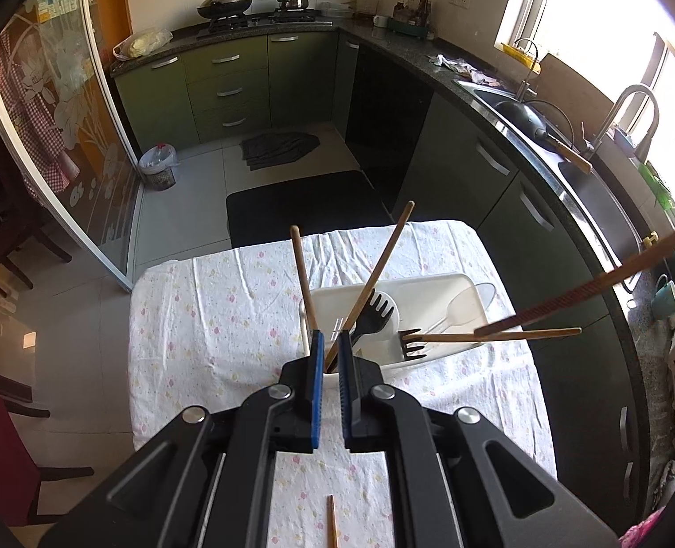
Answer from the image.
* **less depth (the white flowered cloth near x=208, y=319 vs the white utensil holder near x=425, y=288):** the white utensil holder
